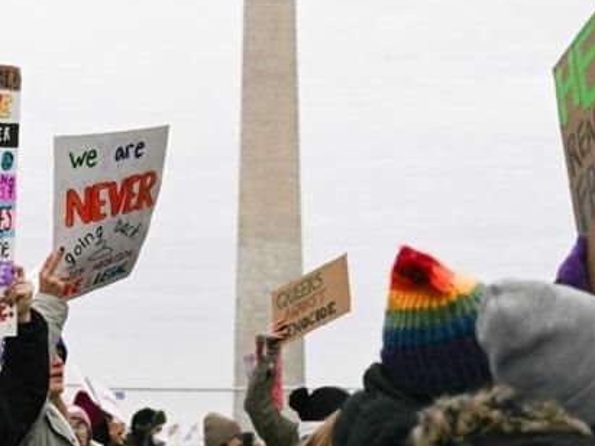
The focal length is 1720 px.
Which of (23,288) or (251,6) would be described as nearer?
(23,288)

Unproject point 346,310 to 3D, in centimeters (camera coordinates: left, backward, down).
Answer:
(-27, -929, 47)

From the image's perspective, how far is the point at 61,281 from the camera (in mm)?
6190

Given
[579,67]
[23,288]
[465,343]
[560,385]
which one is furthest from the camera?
[23,288]

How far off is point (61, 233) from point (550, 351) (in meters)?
3.96

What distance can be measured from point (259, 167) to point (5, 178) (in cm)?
2481

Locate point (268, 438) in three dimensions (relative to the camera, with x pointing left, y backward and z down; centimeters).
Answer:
(12, -732, 91)

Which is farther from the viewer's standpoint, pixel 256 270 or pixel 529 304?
pixel 256 270

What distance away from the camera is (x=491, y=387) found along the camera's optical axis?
275 cm

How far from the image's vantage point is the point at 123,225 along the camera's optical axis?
21.8ft

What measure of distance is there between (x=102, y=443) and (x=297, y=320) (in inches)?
54.0

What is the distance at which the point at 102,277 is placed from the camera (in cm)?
661

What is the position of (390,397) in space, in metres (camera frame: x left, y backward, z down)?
(-0.18, -3.25, 0.33)

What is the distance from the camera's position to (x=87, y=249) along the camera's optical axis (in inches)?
255

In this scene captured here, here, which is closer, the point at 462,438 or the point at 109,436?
the point at 462,438

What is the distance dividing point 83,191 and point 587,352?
4.14m

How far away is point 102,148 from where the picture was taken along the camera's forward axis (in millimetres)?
6620

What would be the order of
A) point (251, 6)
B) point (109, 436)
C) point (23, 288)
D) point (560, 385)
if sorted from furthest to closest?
point (251, 6)
point (109, 436)
point (23, 288)
point (560, 385)

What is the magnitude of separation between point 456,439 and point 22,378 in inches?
120

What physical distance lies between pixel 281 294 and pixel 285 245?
21.4 meters

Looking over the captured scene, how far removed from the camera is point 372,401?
3250mm

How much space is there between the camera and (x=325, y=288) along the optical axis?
945 centimetres

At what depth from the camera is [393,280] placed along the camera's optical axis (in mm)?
3173
